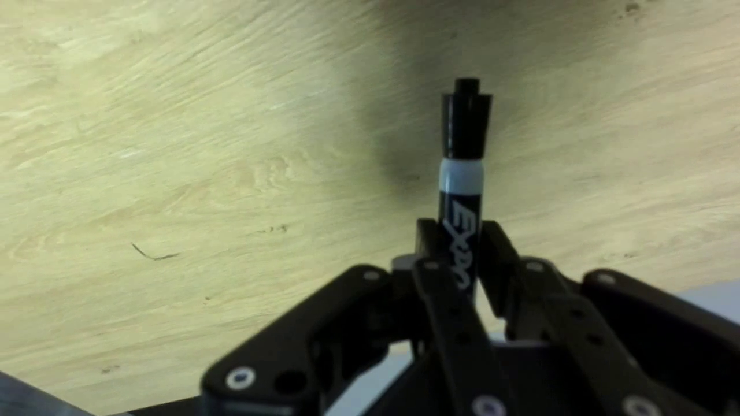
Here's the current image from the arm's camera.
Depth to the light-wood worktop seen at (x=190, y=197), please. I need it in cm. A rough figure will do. approx. 34 cm
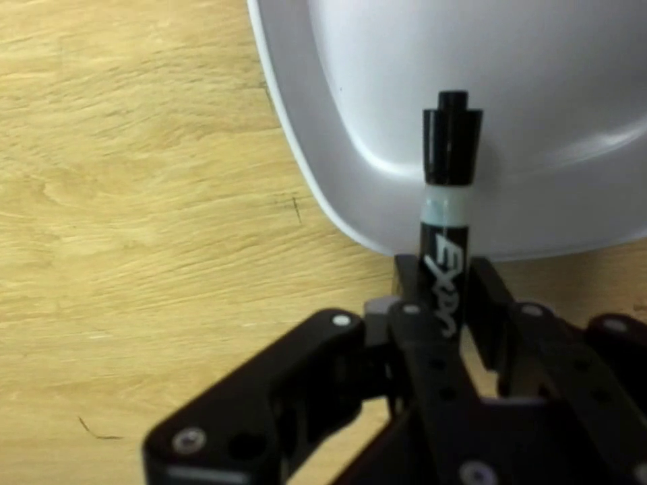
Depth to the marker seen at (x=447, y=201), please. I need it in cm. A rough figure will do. approx. 16 cm
